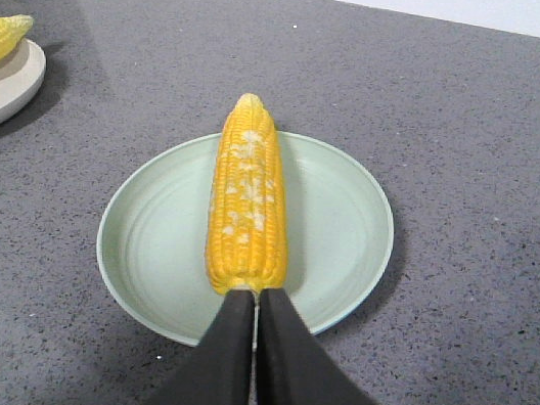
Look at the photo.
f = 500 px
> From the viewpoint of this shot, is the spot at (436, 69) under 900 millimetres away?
Yes.
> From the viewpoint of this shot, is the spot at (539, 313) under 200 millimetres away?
No.
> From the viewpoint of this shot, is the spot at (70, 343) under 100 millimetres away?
No.
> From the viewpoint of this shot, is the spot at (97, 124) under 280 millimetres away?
No.
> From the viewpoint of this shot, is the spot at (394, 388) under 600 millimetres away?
Yes.
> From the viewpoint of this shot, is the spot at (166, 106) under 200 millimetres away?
No.
